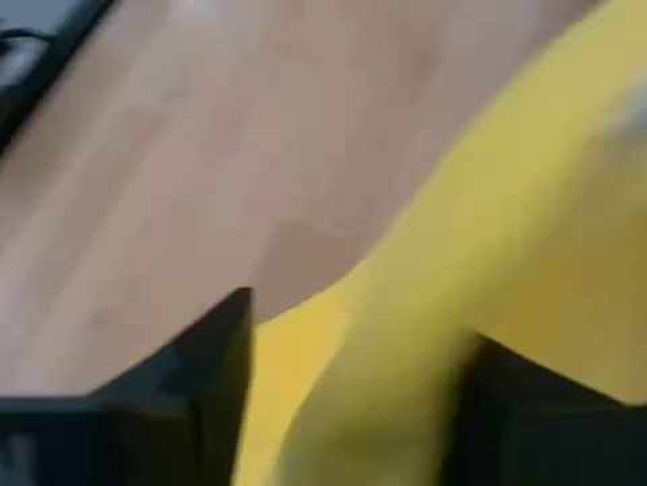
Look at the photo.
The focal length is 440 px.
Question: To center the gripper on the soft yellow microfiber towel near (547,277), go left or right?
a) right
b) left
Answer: a

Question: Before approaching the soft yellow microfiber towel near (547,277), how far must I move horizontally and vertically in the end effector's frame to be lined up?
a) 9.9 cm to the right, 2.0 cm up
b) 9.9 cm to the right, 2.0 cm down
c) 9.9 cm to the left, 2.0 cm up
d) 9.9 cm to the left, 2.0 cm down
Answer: b

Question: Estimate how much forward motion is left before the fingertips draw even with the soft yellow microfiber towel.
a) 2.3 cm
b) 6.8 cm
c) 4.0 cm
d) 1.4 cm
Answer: b

